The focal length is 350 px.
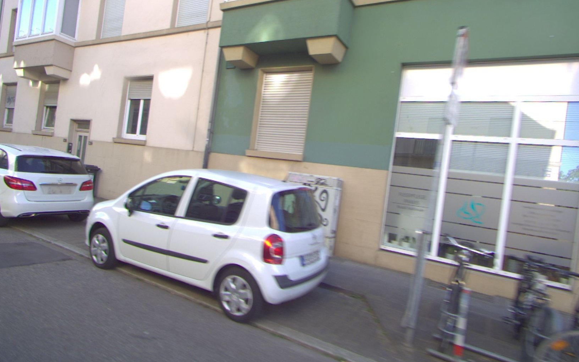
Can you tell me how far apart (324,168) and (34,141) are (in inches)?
499

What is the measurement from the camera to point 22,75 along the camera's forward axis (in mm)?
13395

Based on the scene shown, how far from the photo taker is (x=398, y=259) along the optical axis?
6802 mm

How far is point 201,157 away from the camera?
367 inches

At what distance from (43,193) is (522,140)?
29.0 feet

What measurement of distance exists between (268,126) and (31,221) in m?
5.69

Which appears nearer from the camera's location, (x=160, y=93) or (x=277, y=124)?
(x=277, y=124)

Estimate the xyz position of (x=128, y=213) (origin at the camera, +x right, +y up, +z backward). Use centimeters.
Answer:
(-221, -43, -470)

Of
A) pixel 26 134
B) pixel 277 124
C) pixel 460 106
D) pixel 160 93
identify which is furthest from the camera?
pixel 26 134

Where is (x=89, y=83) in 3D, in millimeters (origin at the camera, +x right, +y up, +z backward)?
(-7155, 3333, -12172)

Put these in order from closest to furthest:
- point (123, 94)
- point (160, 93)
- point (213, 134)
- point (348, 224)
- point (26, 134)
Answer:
point (348, 224), point (213, 134), point (160, 93), point (123, 94), point (26, 134)

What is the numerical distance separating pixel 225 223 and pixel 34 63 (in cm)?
1324

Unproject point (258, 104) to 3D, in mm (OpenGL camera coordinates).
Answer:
(-775, 1840, -8716)

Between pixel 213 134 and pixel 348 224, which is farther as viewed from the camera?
pixel 213 134

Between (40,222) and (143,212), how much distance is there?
4389 millimetres

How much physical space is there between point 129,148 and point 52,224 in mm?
3953

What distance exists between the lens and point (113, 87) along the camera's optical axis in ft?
37.6

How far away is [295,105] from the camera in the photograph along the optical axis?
830 cm

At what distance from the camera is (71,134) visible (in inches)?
498

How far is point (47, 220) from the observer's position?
25.2 feet

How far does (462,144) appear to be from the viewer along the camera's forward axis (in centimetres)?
661

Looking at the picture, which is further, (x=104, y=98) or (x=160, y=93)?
(x=104, y=98)

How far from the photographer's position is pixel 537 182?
606cm
